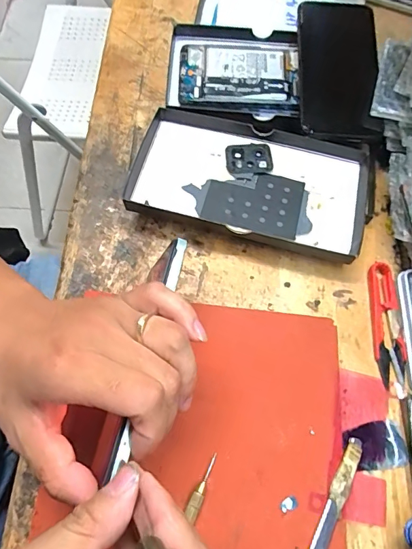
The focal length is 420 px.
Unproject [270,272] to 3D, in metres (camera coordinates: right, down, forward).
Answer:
(0.056, -0.001, 0.362)

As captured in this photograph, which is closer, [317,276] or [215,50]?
[317,276]

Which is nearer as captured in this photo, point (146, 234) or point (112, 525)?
point (112, 525)

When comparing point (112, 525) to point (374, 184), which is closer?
point (112, 525)

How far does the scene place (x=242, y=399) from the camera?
30.8cm

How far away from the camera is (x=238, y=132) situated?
390 millimetres

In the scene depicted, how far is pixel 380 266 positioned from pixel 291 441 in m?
0.166

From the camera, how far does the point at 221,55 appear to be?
16.07 inches

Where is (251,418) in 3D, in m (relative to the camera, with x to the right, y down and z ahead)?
(0.033, 0.104, 0.303)

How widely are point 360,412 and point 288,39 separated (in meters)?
0.353

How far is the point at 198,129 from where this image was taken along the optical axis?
39.2 centimetres

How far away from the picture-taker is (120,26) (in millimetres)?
470

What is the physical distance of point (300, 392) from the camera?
0.312 m

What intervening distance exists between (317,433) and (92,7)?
94.4 cm

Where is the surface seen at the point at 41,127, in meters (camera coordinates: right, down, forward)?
(-0.275, -0.247, 0.708)

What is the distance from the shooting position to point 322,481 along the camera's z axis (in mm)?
289

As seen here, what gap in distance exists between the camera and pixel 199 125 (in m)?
0.392

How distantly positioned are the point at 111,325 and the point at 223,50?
306 millimetres

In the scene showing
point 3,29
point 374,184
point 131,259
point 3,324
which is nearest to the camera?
point 3,324

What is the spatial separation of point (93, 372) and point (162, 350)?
41 mm

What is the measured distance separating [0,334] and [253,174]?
0.244 meters

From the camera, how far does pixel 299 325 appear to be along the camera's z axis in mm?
336

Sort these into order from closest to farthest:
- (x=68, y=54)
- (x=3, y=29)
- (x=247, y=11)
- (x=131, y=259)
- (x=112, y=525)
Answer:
(x=112, y=525), (x=131, y=259), (x=247, y=11), (x=68, y=54), (x=3, y=29)
